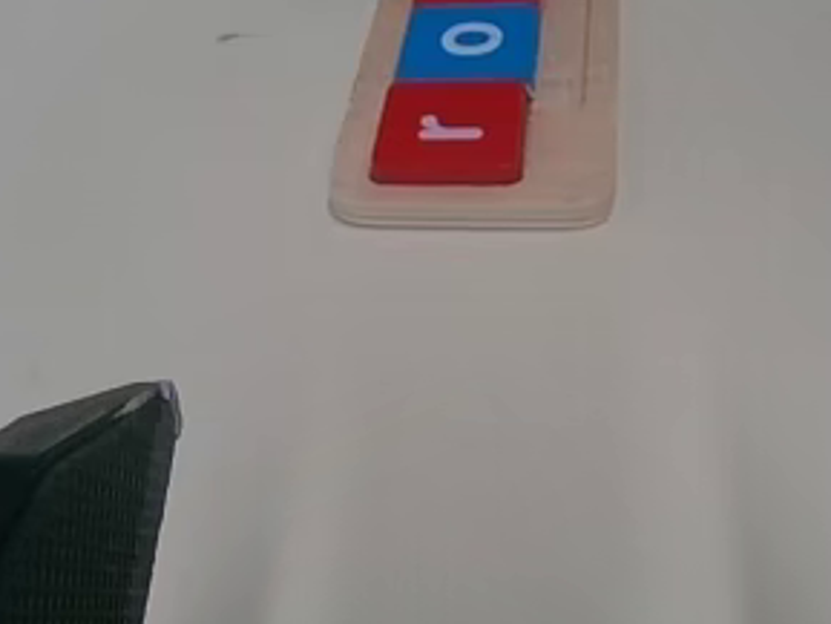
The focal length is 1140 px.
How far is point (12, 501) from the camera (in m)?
0.072
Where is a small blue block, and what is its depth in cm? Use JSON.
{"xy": [452, 41], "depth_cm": 25.4}
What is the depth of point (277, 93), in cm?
25.3
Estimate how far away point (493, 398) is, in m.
0.190
